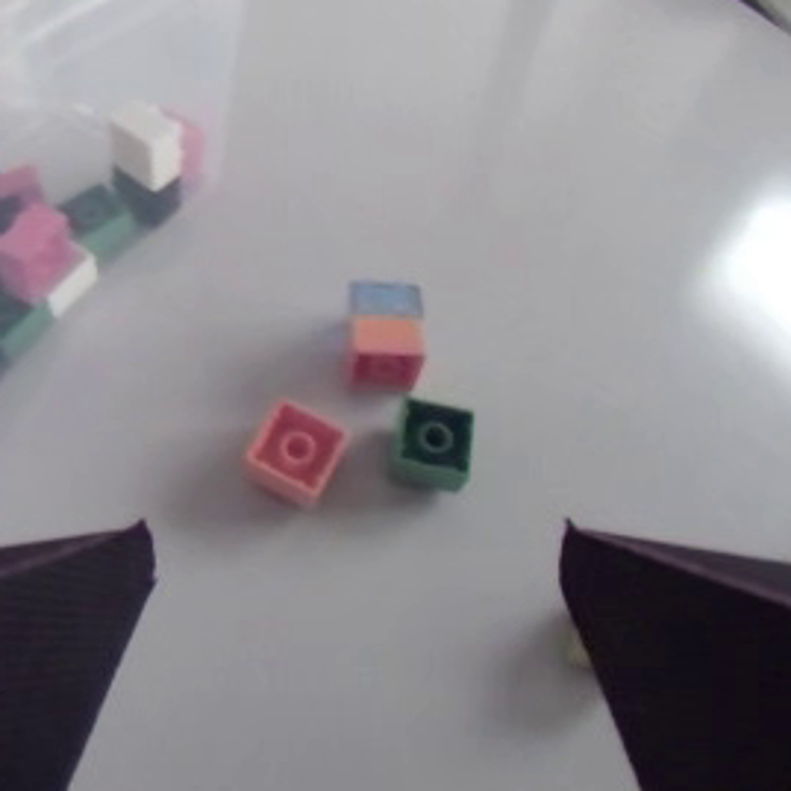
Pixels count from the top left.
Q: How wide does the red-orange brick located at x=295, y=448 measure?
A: About 3.5 cm.
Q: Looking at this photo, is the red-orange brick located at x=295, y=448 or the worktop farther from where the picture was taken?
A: The worktop.
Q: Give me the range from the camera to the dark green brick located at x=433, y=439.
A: About 28.1 cm.
